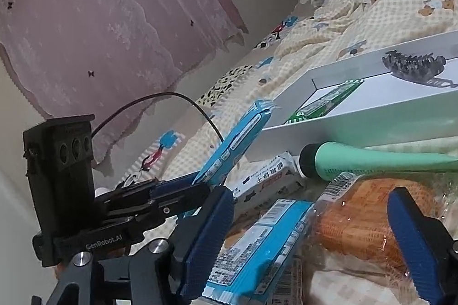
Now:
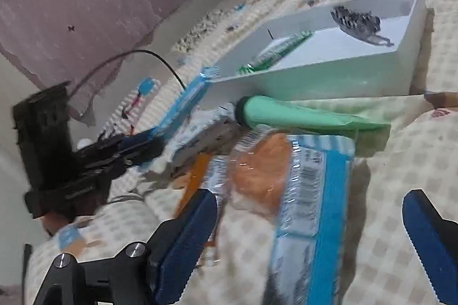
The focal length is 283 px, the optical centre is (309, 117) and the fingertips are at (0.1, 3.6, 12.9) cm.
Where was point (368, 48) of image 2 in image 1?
[434, 90]
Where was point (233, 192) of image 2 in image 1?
[322, 250]
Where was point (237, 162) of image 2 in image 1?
[325, 213]
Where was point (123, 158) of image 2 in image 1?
[159, 206]
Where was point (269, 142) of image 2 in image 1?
[361, 190]
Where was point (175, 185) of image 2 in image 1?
[228, 244]
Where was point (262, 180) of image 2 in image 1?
[368, 232]
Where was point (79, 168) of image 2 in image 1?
[102, 215]
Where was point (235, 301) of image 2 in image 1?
out of view
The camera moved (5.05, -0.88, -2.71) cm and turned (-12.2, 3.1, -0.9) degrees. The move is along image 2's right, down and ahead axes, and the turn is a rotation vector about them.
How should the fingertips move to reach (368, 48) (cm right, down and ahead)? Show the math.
Same point in image 1: (434, 90)
Lens distortion: too large to triangulate
Estimated depth ≈ 30.6 cm
Right of the camera ≈ 6.7 cm
Down from the camera ≈ -7.7 cm
From the fingertips = (right, down, depth) − fingertips = (6.7, -7.7, 30.6) − (0.1, 3.6, 12.9) = (6.6, -11.3, 17.7) cm
If I closed now, would that point be between the fingertips? no
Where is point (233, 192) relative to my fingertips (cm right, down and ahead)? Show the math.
Same point in image 1: (322, 250)
Lens distortion: significant, but it mostly cancels in the depth
With the camera's turn undone = (322, 250) rotated by (12.2, -3.1, 0.9) degrees = (305, 182)
Shift in x = 305 − 233 = 72 px
Pixels from centre = 305 − 309 = -4 px
Depth = (focal length × move right − pixels from centre × move ahead) / shift = (283 × 5.05 − (-4) × (-2.71)) / 72 = (1429.15 − 10.84) / 72 = 1418.31 / 72 = 19.7 cm
Right of the camera ≈ -5.5 cm
Down from the camera ≈ 5.5 cm
From the fingertips = (right, down, depth) − fingertips = (-5.5, 5.5, 19.7) − (0.1, 3.6, 12.9) = (-5.6, 1.9, 6.8) cm
If I closed now, would that point be between the fingertips? no
